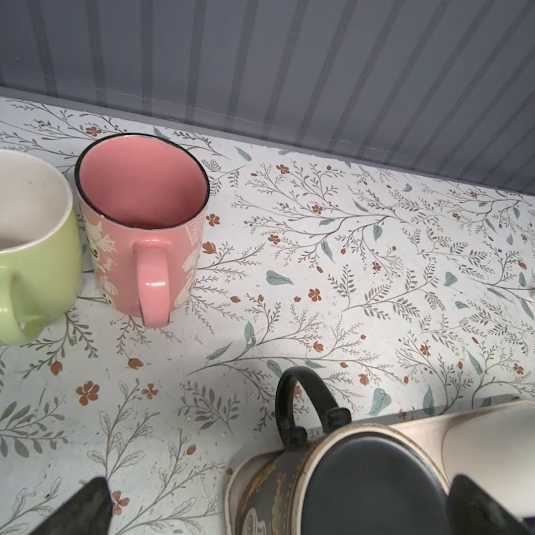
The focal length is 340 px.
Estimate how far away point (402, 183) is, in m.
0.55
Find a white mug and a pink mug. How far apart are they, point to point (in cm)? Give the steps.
White mug: pixel (531, 454), depth ≈ 25.2 cm
Pink mug: pixel (142, 181), depth ≈ 27.8 cm
Gap across the image ≈ 36.0 cm
Depth gap = 27.8 − 25.2 = 2.6 cm
Straight-line distance = √(gap across the image² + depth gap²) = √(36.0² + 2.6²) = 36.1 cm
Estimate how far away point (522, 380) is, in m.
0.42
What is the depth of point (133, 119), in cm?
43.2
